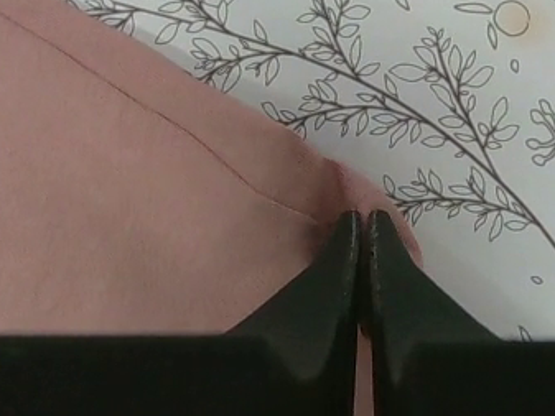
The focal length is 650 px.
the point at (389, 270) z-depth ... 10.5 cm.
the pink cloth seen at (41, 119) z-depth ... 16.0 cm.
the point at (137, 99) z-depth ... 15.8 cm.
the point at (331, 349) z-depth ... 7.5 cm.
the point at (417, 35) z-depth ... 15.3 cm.
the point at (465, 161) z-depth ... 15.4 cm.
